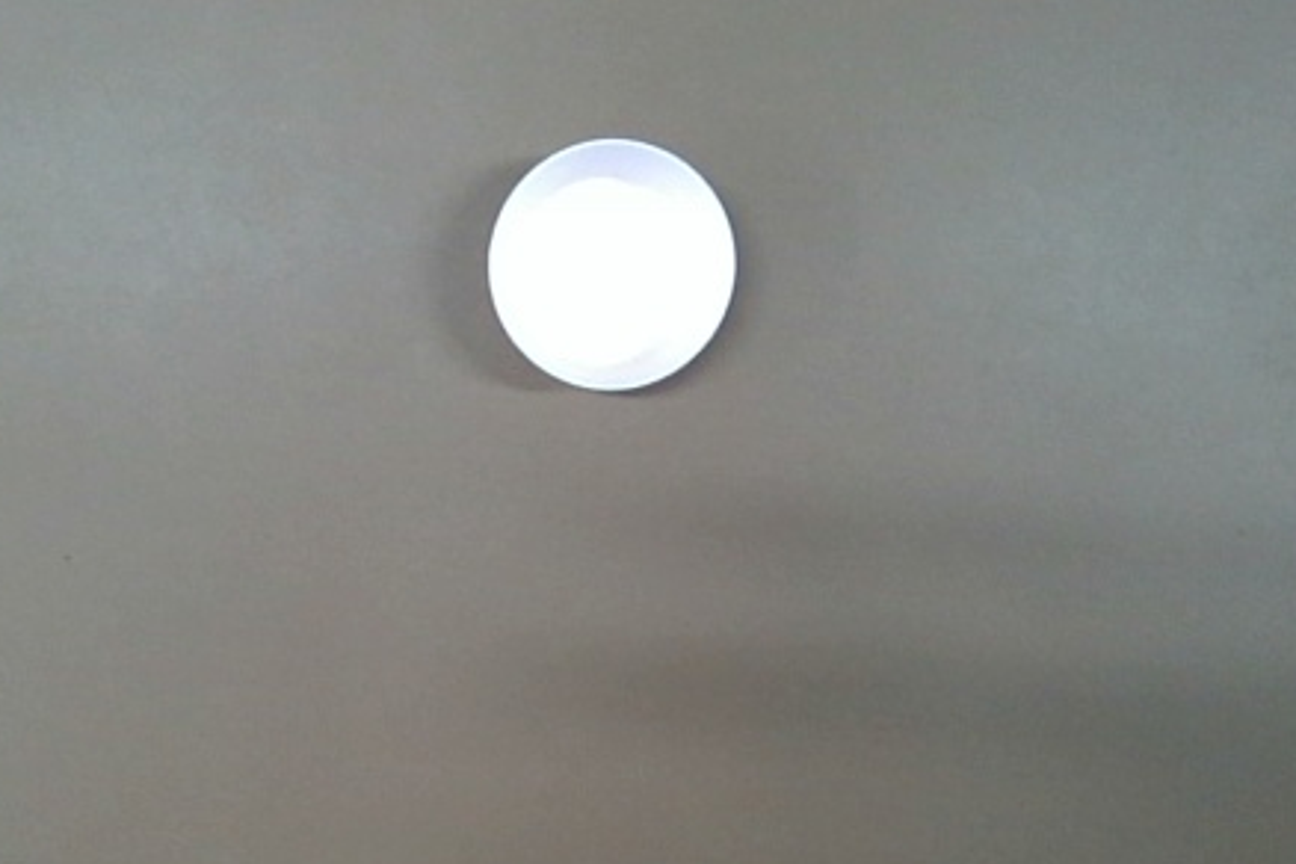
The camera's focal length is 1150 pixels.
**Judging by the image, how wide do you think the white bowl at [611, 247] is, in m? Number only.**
0.123

